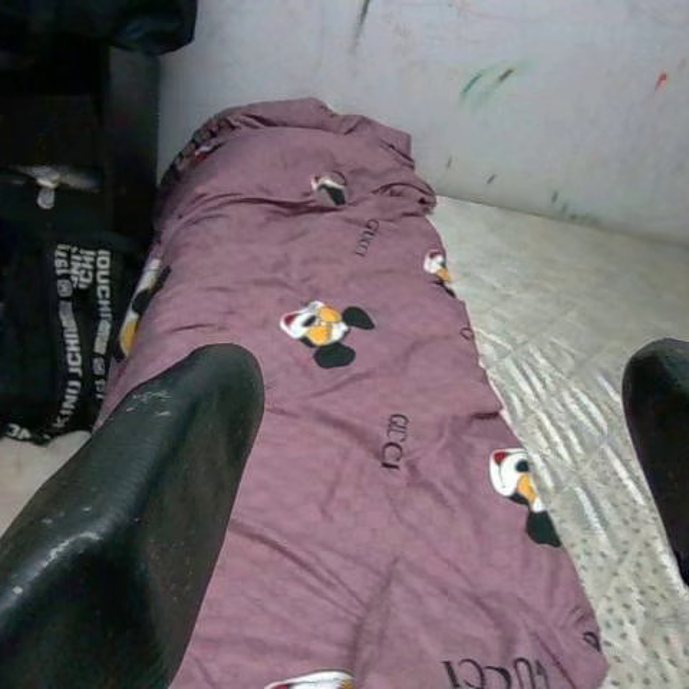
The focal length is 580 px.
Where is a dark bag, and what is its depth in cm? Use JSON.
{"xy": [68, 286], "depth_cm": 99.1}
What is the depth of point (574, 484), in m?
0.687
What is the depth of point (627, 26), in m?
1.286
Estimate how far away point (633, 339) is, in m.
1.043
